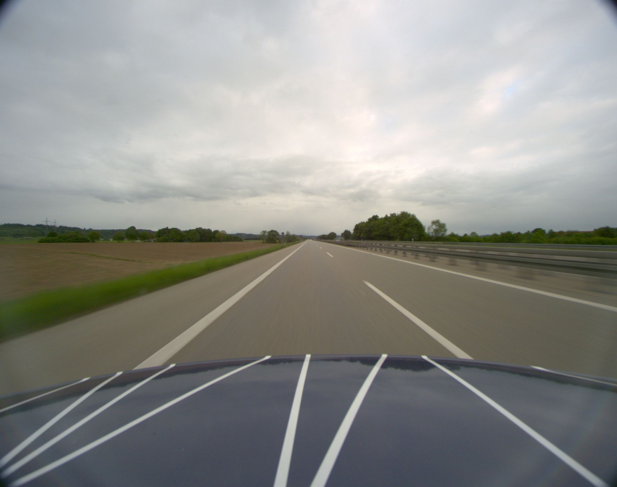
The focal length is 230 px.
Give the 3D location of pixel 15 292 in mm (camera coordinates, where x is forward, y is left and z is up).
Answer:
(15354, 19837, -3288)

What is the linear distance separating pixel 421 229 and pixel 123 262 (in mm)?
64780

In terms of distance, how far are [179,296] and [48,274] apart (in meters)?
27.4

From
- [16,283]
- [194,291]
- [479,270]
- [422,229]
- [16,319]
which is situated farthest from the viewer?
[422,229]

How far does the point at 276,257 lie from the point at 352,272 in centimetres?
1095

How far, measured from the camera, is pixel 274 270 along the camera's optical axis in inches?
492

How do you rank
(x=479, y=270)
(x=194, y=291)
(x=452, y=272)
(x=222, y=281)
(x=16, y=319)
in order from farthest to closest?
(x=479, y=270)
(x=452, y=272)
(x=222, y=281)
(x=194, y=291)
(x=16, y=319)

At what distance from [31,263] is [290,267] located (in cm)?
4329

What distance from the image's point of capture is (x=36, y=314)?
4.61 meters

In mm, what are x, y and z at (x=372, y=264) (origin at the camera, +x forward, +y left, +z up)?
(13860, -3944, -1300)

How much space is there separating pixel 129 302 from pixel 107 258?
46263 millimetres

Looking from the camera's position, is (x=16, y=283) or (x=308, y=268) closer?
(x=308, y=268)

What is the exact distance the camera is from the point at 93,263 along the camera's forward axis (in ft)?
108

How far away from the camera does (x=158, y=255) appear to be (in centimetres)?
4955

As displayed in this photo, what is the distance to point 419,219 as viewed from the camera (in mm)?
62290

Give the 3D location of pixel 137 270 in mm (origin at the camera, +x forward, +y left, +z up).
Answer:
(26403, 19951, -3099)

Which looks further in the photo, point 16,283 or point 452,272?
point 16,283

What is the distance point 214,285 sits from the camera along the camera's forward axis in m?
8.63

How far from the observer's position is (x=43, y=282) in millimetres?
18932

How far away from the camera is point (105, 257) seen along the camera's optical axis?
4309cm

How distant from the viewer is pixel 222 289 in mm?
7925

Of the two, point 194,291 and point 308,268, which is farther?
point 308,268

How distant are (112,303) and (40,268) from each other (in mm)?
33739
